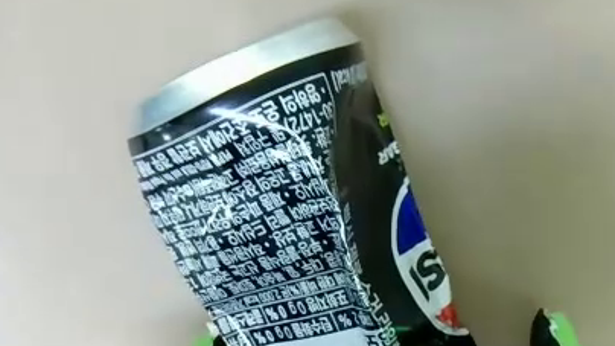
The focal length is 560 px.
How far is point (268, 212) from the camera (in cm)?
10.5
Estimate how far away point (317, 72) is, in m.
0.101
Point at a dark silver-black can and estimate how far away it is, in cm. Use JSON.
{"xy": [305, 275], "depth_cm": 10.7}
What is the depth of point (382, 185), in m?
0.113
